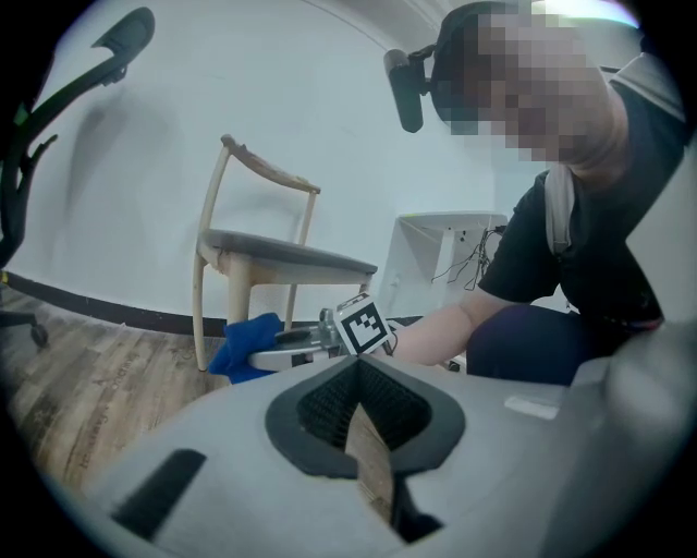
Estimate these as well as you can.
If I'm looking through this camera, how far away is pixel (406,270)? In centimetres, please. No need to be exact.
114 cm, roughly.
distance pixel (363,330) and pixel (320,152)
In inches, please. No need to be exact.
It's about 32 in.
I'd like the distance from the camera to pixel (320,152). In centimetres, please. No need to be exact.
Depth: 65 cm.
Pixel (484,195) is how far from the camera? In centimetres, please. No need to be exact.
It's roughly 143 cm from the lens.
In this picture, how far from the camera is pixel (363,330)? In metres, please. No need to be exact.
I'd estimate 0.21 m.
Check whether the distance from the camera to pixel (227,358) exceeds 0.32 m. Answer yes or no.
no
